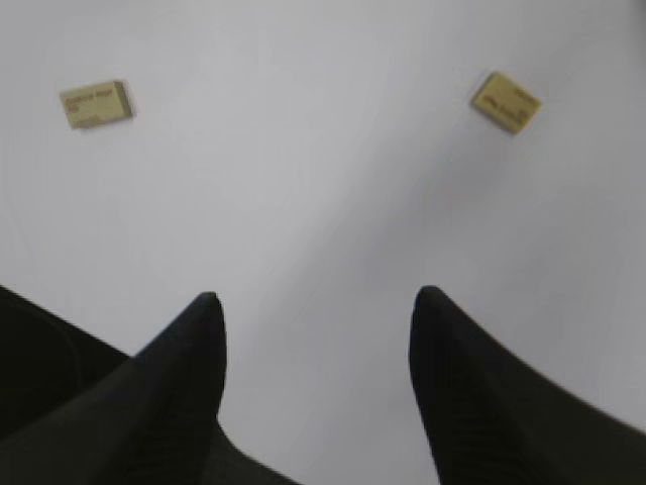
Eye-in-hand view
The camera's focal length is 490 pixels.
Q1. Figure out whether point (335, 333) or point (541, 50) is nearer the camera. Answer in JSON.
A1. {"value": "point (541, 50)"}

Q2. Figure out whether point (521, 105) or point (355, 298) is nearer the camera. Answer in JSON.
A2. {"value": "point (521, 105)"}

Q3. Checking: how far is point (576, 282) from my camera right now (mm)? Answer in JSON.
A3. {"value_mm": 313}

Q4. Is point (406, 198) less than 700mm out from the lens? Answer in JSON.
A4. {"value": true}

Q5. How far into the scene is point (596, 235), counting from the camera (mm)? Answer in JSON.
A5. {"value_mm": 306}

Q6. What distance separates point (541, 50) from point (596, 235) (mm)? Answer in JSON.
A6. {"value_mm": 117}

